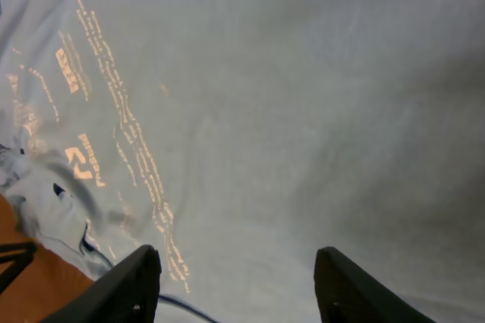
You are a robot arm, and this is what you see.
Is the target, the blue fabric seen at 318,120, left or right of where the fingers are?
right
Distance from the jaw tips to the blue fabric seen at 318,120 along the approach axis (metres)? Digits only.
0.072
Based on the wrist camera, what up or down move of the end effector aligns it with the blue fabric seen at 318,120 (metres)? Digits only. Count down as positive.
-0.020
